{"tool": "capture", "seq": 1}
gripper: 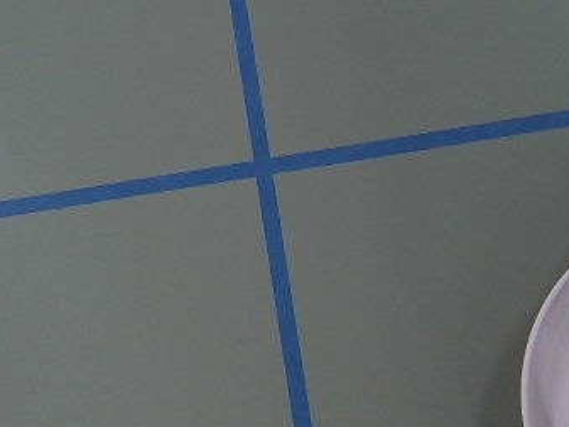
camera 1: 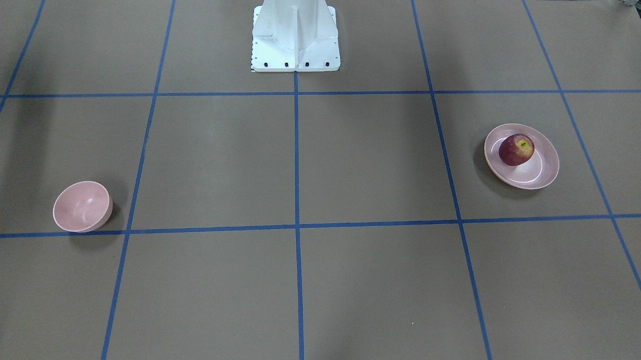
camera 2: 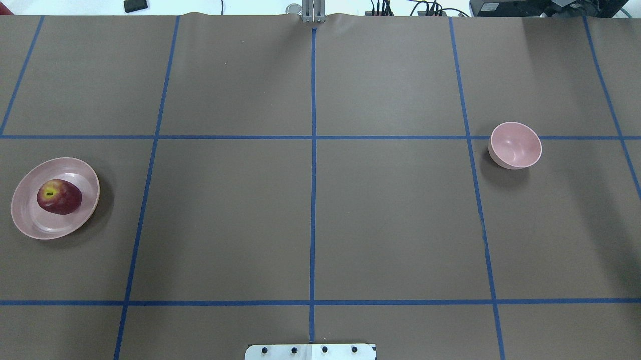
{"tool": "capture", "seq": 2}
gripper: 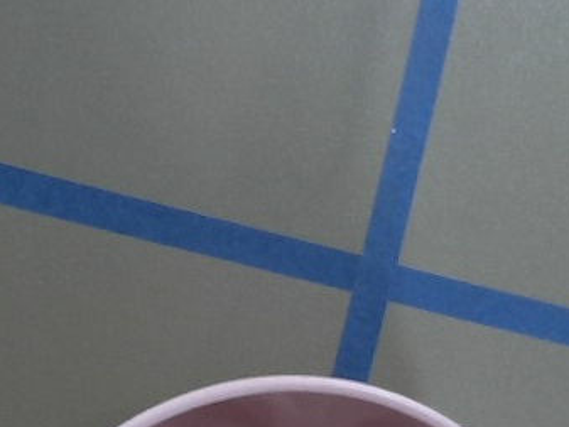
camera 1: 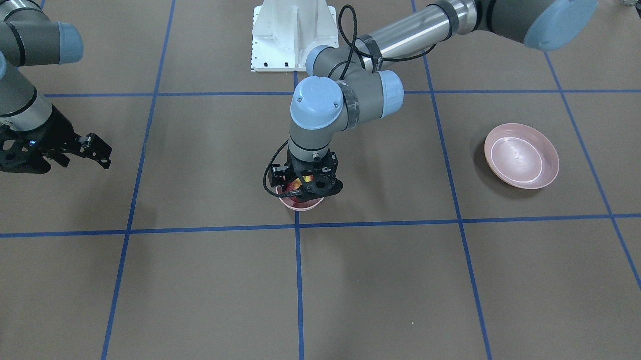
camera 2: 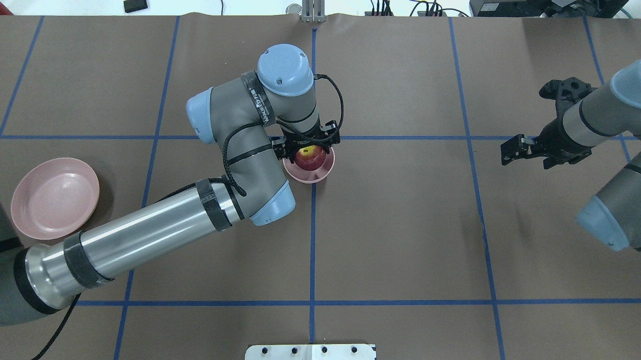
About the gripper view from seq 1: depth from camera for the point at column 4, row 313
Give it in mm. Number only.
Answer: 453
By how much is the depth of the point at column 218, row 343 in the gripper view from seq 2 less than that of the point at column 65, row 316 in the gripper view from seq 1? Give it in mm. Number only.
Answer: 250
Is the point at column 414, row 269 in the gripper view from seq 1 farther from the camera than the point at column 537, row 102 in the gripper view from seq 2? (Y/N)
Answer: Y.
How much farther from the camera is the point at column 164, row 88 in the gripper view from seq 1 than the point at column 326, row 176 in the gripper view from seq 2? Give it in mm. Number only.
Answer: 274
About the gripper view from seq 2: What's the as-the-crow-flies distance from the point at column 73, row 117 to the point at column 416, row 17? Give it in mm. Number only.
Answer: 93
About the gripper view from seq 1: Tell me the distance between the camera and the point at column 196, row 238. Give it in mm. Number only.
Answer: 459
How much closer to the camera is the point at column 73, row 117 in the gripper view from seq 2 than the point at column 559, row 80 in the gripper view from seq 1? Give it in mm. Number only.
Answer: 273
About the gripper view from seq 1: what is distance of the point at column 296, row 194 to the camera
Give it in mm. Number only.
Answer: 462
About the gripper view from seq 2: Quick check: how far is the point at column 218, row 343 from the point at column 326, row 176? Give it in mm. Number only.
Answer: 52
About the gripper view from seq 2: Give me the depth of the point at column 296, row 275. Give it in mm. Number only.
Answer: 205
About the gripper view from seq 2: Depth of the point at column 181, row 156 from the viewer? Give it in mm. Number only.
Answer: 202
